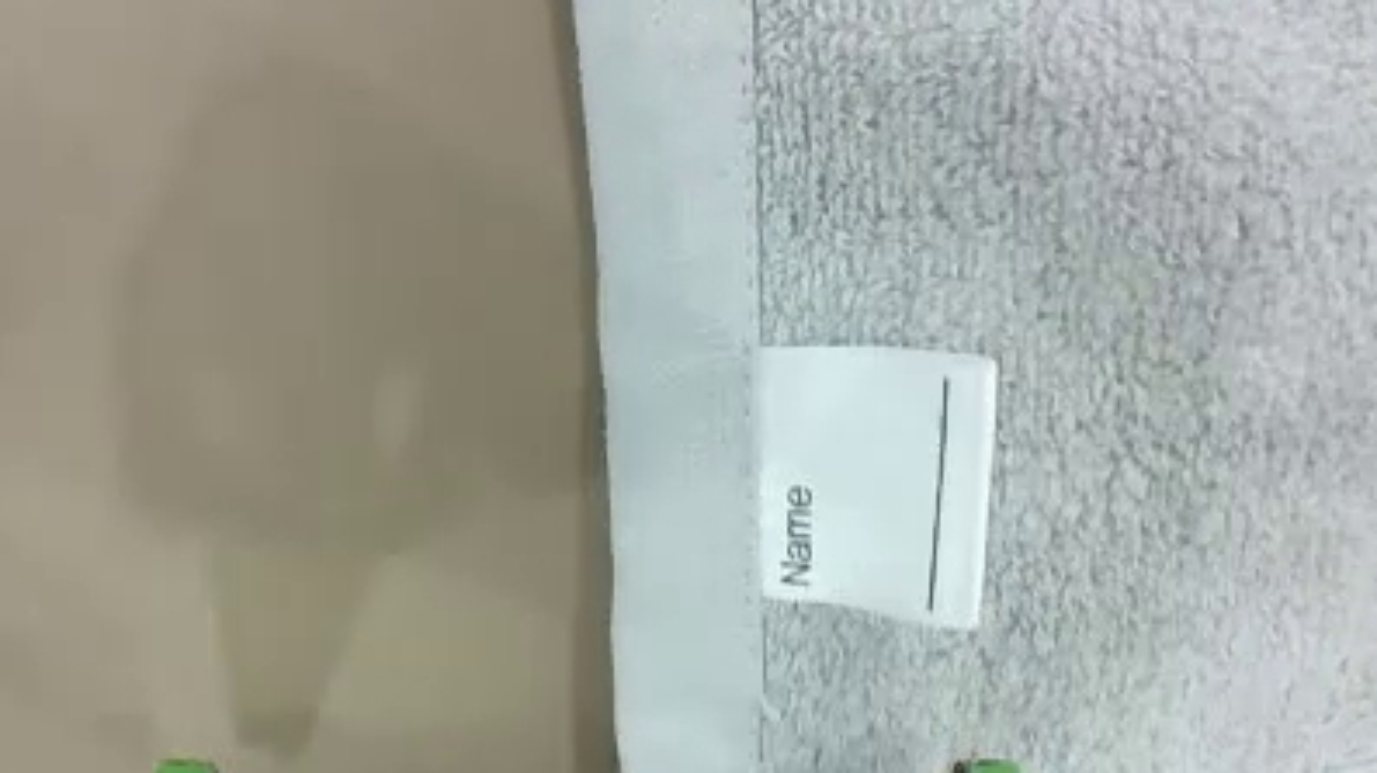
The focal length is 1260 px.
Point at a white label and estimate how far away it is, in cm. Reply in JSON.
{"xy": [875, 435], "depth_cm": 13.8}
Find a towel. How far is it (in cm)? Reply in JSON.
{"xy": [1115, 12], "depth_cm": 12.0}
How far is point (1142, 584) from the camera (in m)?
0.145
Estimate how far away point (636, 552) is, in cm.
14.5
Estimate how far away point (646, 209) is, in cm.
13.1
